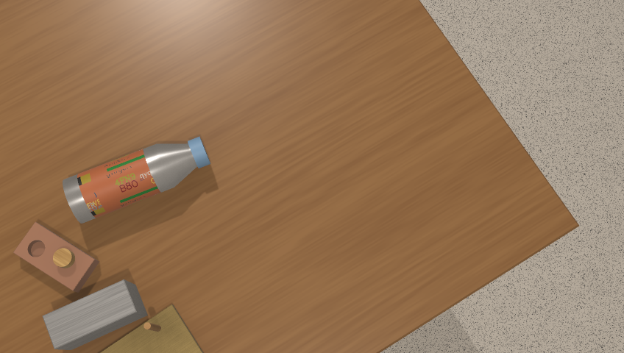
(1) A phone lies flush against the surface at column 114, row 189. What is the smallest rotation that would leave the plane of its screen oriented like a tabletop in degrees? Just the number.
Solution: 27
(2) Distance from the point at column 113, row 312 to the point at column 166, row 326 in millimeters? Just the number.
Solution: 59
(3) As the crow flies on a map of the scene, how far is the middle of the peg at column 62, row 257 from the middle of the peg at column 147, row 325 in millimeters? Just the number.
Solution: 113
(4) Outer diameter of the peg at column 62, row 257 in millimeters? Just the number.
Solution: 18
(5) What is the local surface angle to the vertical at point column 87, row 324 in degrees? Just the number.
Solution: 90
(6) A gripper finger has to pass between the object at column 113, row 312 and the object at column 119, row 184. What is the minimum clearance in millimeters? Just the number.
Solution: 74
